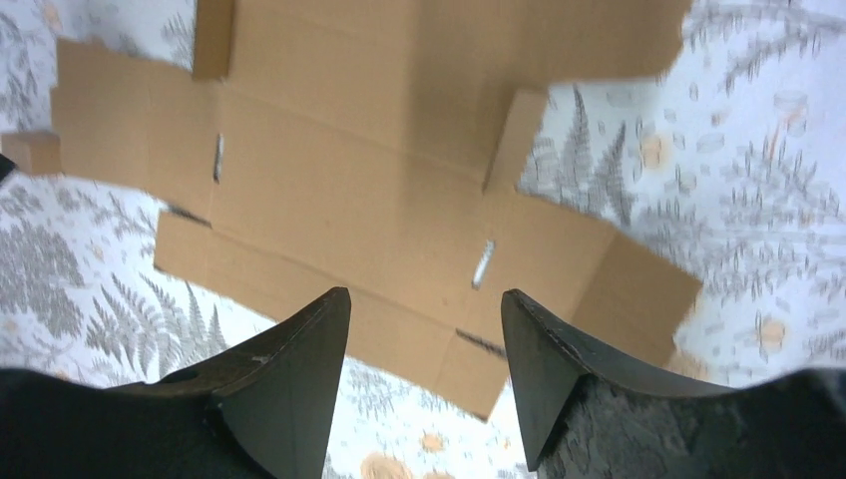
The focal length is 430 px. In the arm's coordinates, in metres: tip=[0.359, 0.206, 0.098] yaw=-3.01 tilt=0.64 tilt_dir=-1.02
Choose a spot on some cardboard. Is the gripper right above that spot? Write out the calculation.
Cardboard: pixel (315, 159)
Going straight down, the gripper lands at: (476, 229)
Offset right in the image ~ -0.095 m
Offset up in the image ~ 0.035 m
Image right, in the arm's axes = (cos(yaw), sin(yaw)) = (cos(-3.01), sin(-3.01)) = (-0.991, -0.131)
Image up, in the arm's axes = (-sin(yaw), cos(yaw)) = (0.131, -0.991)
Move = offset right * image right + offset up * image up = -0.095 * (-0.991, -0.131) + 0.035 * (0.131, -0.991) = (0.099, -0.022) m
Goal = tip + move = (0.359, 0.206) + (0.099, -0.022) = (0.458, 0.184) m
Distance to move = sqrt(0.099**2 + (-0.022)**2) = 0.101 m
Lined up (within 0.02 m)? 0.101 >= 0.02, so no
